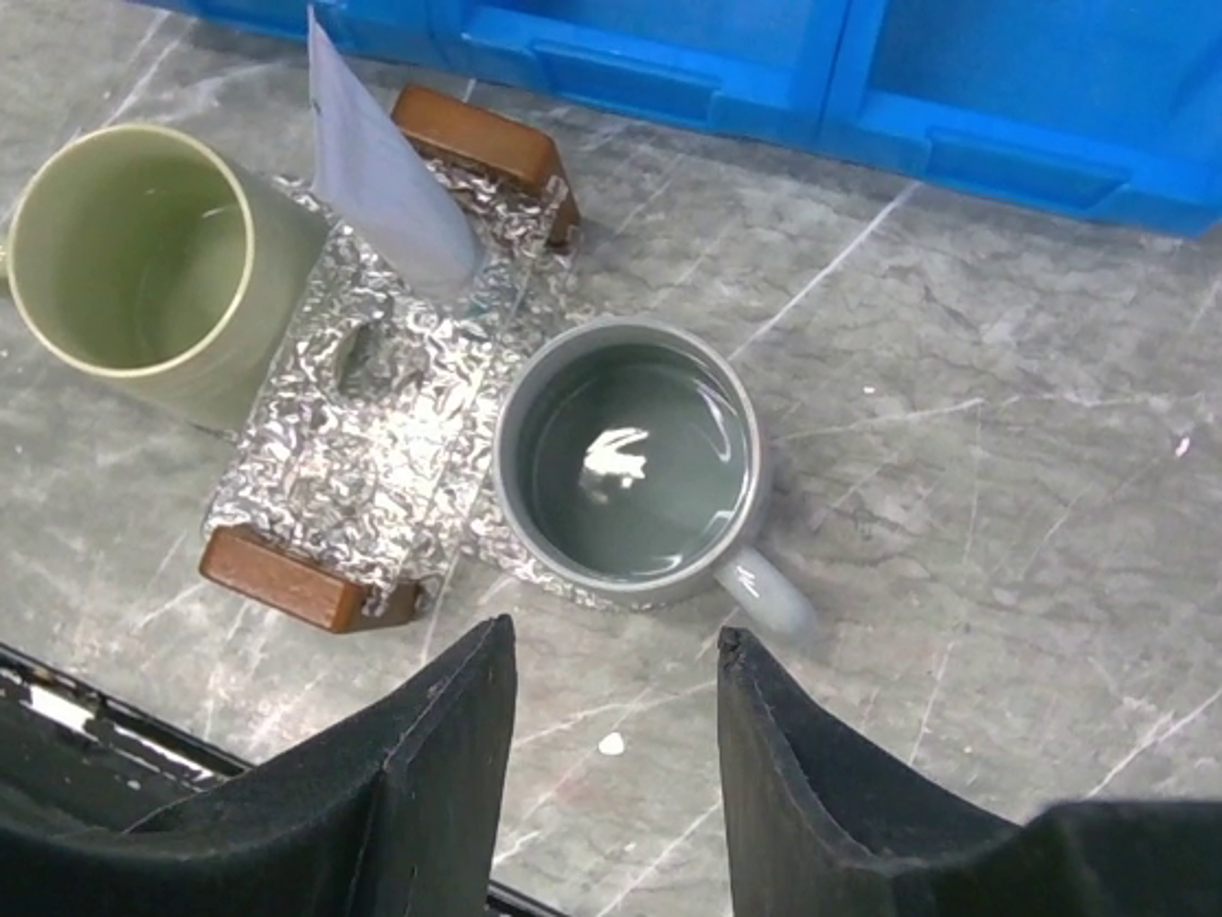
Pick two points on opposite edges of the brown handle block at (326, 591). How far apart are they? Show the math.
Real size ≈ 8.2 cm
Endpoints: (204, 551), (410, 620)
Apparent size = √((410 − 204)² + (620 − 551)²) = 217 px
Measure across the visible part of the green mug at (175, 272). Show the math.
Real size ≈ 10.1 cm
Endpoints: (23, 200), (287, 326)
Apparent size = √((287 − 23)² + (326 − 200)²) = 293 px
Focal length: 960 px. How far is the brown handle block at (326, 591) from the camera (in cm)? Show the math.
Distance = focal length × real size / apparent size = 960 × 8.2 / 217 = 36.3 cm
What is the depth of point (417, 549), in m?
0.35
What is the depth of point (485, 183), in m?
0.34
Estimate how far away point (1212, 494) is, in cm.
38.6
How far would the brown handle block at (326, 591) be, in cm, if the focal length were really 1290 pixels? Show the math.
Distance = focal length × real size / apparent size = 1290 × 8.2 / 217 = 48.7 cm
